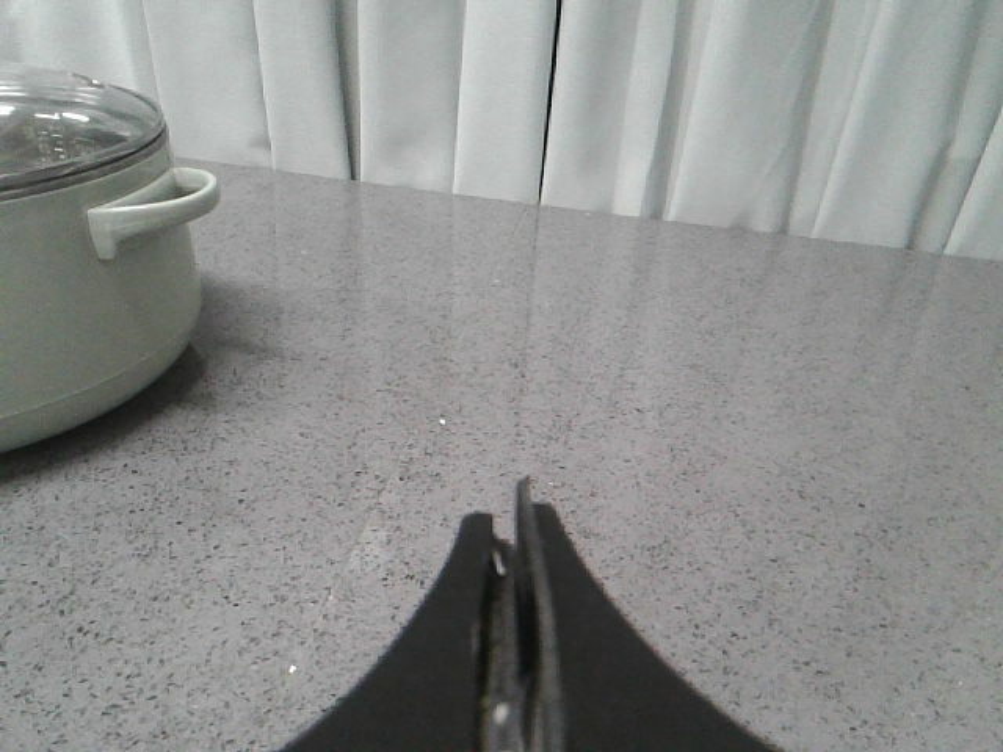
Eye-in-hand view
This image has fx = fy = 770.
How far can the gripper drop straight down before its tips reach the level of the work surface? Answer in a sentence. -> The tool tip's height over the work surface is 16.3 centimetres.
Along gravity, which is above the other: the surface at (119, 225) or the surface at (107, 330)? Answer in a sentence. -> Of the surface at (119, 225) and the surface at (107, 330), the surface at (119, 225) is higher.
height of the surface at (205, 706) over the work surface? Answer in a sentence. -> Measured up from the work surface, the surface at (205, 706) is at 0.0 centimetres.
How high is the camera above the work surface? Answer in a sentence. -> The camera is 24.7 centimetres above the work surface.
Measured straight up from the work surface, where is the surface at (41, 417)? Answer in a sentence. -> The surface at (41, 417) is 3.0 centimetres above the work surface.
